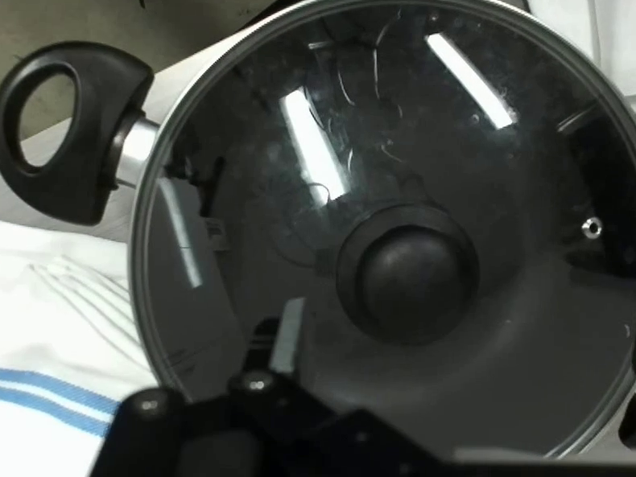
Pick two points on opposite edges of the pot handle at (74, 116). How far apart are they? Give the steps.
Actual size ~ 7.9 cm
Edges: (38, 210), (103, 44)
Size in the image = sqrt((103 - 38)**2 + (210 - 44)**2) = 178 px
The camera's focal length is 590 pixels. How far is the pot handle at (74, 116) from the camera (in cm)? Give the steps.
Depth = focal length * actual size / size in the image = 590 * 7.9 / 178 = 26.2 cm
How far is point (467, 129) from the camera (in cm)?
25.9
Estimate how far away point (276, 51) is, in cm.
25.5
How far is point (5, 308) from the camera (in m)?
0.36
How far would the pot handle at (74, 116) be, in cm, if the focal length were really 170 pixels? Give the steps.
Depth = focal length * actual size / size in the image = 170 * 7.9 / 178 = 7.5 cm
